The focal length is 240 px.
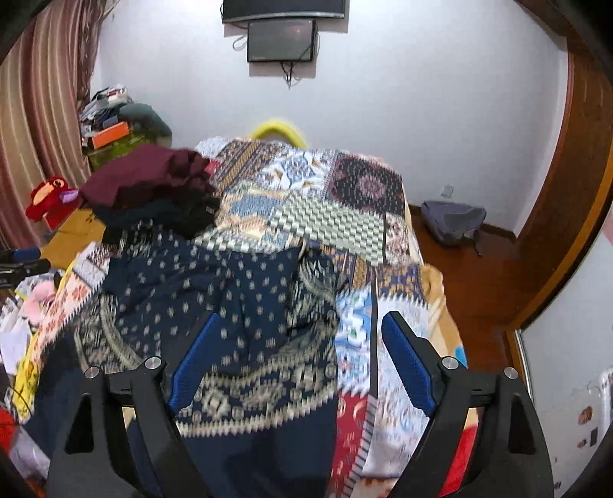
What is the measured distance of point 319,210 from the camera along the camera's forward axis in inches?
22.24

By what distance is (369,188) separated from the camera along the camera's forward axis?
67.3 centimetres

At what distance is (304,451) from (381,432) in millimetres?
78

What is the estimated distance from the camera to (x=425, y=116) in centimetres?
108.1

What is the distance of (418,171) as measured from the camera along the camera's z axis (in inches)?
52.41

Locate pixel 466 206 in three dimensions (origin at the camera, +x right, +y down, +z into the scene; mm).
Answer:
(1088, -305, 1237)

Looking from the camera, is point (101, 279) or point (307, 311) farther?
point (101, 279)

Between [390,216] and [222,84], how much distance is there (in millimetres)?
1304

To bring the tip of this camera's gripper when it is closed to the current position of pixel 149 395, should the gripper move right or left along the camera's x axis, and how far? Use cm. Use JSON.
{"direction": "left", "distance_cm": 4.9}

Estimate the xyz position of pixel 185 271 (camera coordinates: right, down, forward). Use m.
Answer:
(-0.164, 0.027, 0.313)

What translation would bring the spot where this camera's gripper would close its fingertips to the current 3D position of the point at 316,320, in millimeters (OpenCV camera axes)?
(21, 51, 166)

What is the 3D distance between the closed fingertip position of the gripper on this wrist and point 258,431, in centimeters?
13.6

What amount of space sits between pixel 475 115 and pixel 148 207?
1.679 meters

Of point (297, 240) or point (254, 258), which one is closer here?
point (254, 258)

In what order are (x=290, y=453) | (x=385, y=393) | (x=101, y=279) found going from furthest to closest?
1. (x=101, y=279)
2. (x=385, y=393)
3. (x=290, y=453)

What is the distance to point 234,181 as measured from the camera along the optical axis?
635 millimetres

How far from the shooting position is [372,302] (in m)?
0.331

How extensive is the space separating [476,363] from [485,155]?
1293 millimetres

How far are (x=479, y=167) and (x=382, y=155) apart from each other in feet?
2.390

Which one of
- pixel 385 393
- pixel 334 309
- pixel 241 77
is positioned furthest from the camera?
pixel 241 77

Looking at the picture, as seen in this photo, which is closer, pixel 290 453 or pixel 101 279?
pixel 290 453

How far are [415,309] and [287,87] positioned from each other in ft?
4.412

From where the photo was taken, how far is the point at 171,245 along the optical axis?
1.266 feet

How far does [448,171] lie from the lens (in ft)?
4.177

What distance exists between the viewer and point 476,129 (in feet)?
3.361

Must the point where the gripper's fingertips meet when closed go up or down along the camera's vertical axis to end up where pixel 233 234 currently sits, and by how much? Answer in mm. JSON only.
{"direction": "up", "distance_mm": 73}

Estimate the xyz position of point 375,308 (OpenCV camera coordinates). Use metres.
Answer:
(0.109, 0.080, 0.320)
